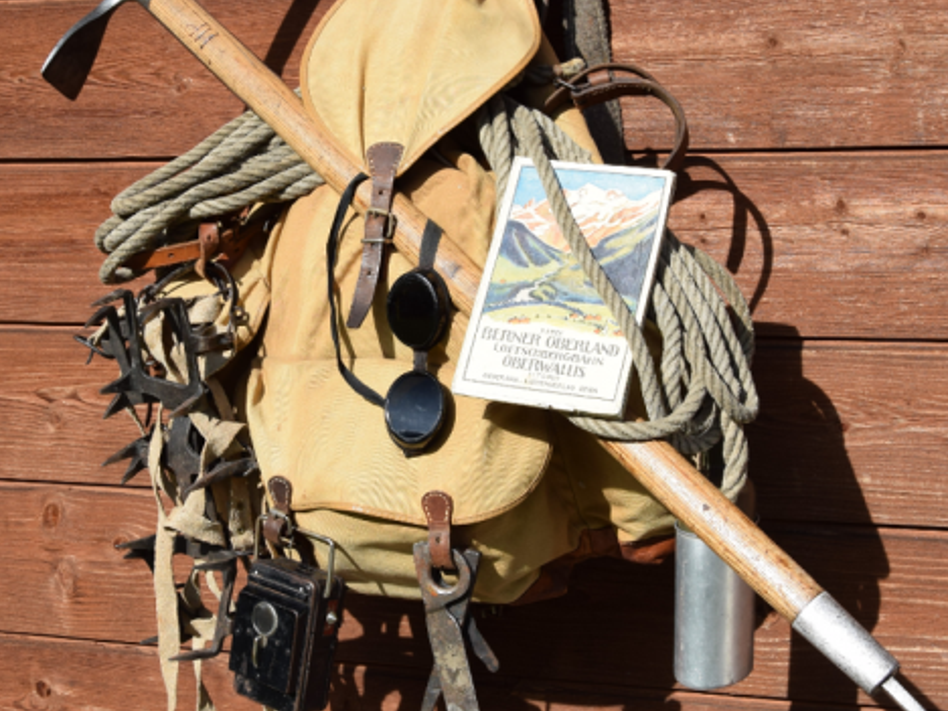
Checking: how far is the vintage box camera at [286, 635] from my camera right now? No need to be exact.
147 centimeters
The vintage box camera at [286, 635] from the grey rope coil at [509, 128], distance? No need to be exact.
45 centimeters
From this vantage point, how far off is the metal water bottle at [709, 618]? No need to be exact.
143 centimeters
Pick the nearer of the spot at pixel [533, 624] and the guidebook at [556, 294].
the guidebook at [556, 294]
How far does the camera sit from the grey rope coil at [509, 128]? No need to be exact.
146 centimeters
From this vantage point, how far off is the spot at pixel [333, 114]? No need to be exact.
148 centimeters
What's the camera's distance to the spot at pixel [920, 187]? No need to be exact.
156 centimeters
